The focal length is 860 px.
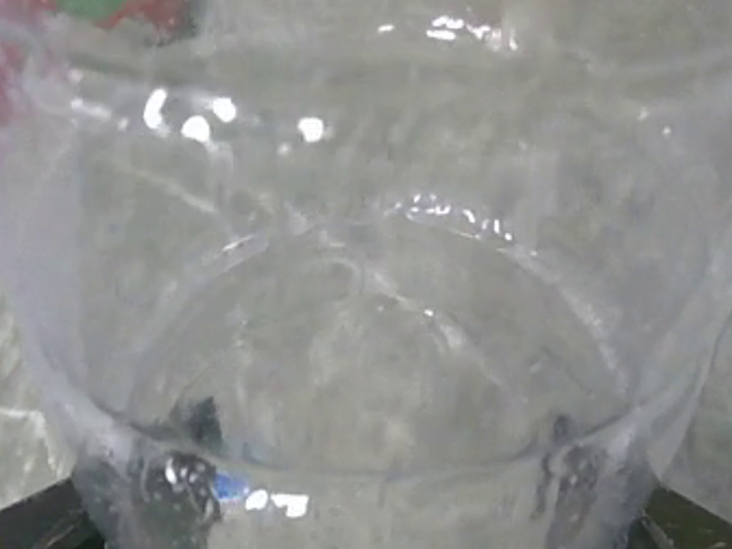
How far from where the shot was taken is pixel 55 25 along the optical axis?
1.192 ft

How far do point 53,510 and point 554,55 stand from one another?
270 mm

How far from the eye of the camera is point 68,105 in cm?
35.0

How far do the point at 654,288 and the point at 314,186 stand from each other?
4.95 inches

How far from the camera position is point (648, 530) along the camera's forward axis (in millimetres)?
94

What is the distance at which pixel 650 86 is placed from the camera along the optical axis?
0.314 meters

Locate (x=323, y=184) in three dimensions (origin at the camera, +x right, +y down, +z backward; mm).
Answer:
(-15, -32, -315)

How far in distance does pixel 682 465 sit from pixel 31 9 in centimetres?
31.4

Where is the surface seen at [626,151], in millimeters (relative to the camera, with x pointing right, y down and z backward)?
(93, -44, -304)

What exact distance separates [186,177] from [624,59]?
0.170 m

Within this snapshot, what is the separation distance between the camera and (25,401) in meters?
0.425

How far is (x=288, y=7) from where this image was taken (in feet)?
1.146

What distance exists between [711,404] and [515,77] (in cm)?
13.8

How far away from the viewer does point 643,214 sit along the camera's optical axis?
0.294 m

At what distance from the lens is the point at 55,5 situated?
1.202 ft

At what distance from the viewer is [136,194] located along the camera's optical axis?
0.331m

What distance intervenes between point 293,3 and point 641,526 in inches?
11.60

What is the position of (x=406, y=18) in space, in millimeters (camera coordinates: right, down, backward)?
(16, -100, -340)
